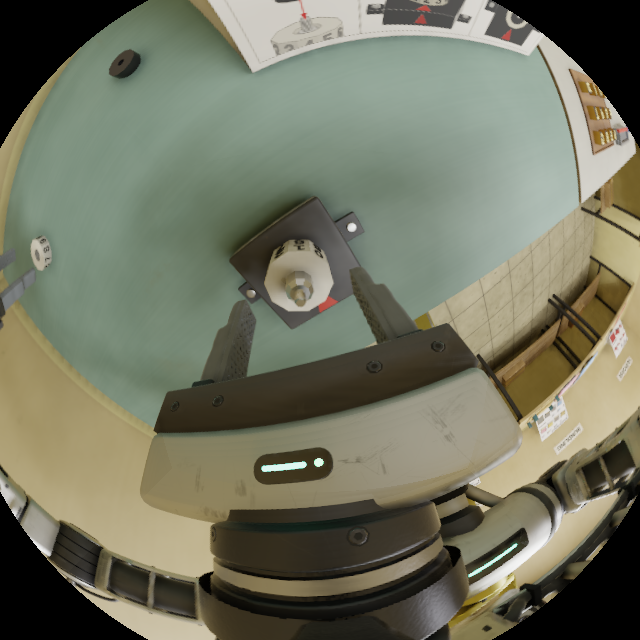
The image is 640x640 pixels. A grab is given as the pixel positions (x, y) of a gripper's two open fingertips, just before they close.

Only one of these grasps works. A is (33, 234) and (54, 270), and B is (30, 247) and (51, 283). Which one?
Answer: A

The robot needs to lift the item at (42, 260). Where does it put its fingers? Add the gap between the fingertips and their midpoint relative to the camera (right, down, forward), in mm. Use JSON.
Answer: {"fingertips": [[38, 230], [49, 272]], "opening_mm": 75, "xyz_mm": [-436, -108, 123]}

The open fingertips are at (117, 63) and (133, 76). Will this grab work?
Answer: Yes

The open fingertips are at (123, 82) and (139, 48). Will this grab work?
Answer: Yes

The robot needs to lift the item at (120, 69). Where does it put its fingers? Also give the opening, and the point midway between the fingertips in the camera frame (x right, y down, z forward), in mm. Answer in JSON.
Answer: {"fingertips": [[112, 86], [145, 46]], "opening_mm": 56, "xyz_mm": [-202, -269, 39]}

